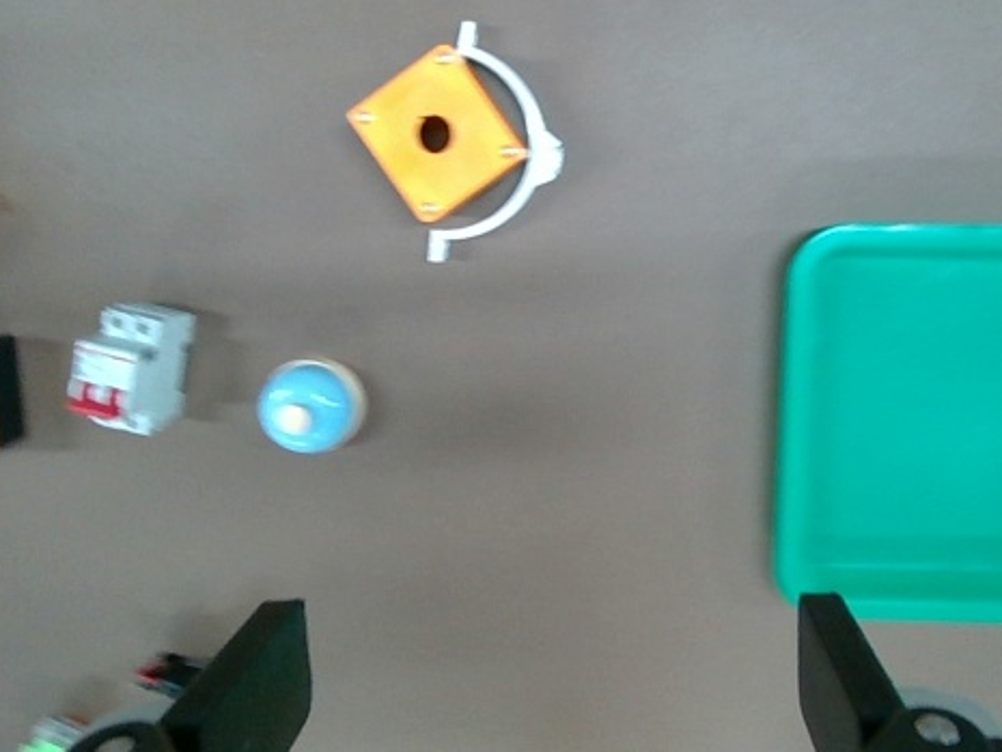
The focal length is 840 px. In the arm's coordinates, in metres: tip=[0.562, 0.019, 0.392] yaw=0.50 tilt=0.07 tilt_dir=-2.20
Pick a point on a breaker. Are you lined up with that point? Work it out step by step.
Breaker: pixel (128, 371)
Where the gripper would land: (621, 311)
Error right in the picture ≈ -0.298 m
Error up in the picture ≈ -0.025 m
Picture right, in the arm's axes = (cos(yaw), sin(yaw)) = (cos(0.50), sin(0.50)) = (0.878, 0.479)
Picture up, in the arm's axes = (-sin(yaw), cos(yaw)) = (-0.479, 0.878)
Move = error right × picture right + error up × picture up = -0.298 × (0.878, 0.479) + (-0.025) × (-0.479, 0.878) = (-0.250, -0.165) m
Target = tip + move = (0.562, 0.019) + (-0.250, -0.165) = (0.312, -0.146) m
Distance to move = √((-0.250)² + (-0.165)²) = 0.300 m
Lined up (within 0.02 m)? 0.300 ≥ 0.02, so no
